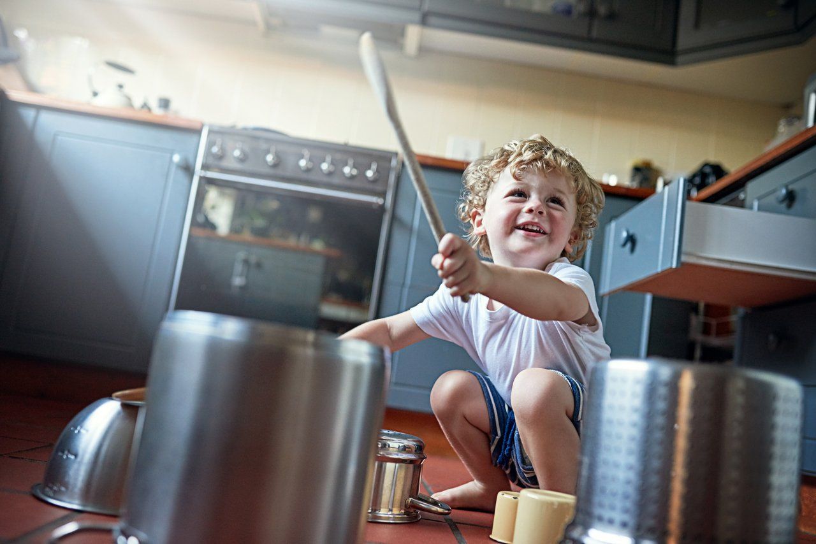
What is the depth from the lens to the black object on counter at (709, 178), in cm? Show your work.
Edge pixels: (688, 192), (726, 169)
Physical span parallel to the image plane ≈ 13.8 cm
Apparent span = √((726 − 688)² + (192 − 169)²) = 44 px
Focal length ≈ 710 px
Depth = focal length × physical span / apparent span = 710 × 13.8 / 44 = 222.7 cm
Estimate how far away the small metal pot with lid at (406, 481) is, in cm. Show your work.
Edge pixels: (406, 433), (406, 523)
Physical span parallel to the image plane ≈ 10.6 cm
Apparent span = 523 − 433 = 90 px
Depth = focal length × physical span / apparent span = 710 × 10.6 / 90 = 83.6 cm
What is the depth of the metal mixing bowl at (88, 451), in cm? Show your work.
Edge pixels: (127, 389), (95, 513)
Physical span parallel to the image plane ≈ 12.4 cm
Apparent span = √((127 − 95)² + (513 − 389)²) = 128 px
Depth = focal length × physical span / apparent span = 710 × 12.4 / 128 = 68.8 cm
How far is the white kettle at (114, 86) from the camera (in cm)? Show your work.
Edge pixels: (88, 75), (135, 75)
Physical span parallel to the image plane ≈ 14.4 cm
Apparent span = 135 − 88 = 47 px
Depth = focal length × physical span / apparent span = 710 × 14.4 / 47 = 217.5 cm
